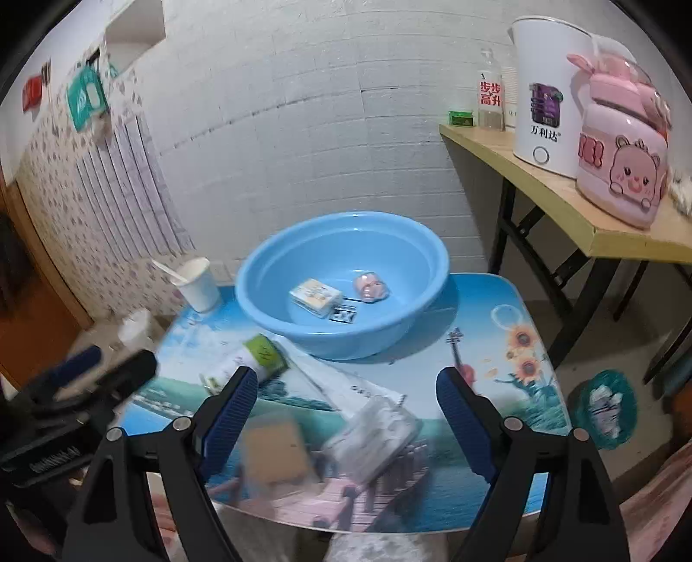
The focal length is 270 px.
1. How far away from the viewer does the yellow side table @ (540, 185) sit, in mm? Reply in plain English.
The estimated depth of the yellow side table @ (540, 185) from the camera is 196 millimeters.
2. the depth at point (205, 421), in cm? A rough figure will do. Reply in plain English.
The camera sees point (205, 421) at a depth of 7 centimeters.
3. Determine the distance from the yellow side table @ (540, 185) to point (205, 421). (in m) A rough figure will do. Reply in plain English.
Going straight from the yellow side table @ (540, 185) to point (205, 421) covers 0.31 meters.
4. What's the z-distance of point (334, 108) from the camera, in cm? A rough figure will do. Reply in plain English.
Point (334, 108) is at a depth of 55 centimeters.
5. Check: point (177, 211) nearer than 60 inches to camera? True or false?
True.
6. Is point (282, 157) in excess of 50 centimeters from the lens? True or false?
True.
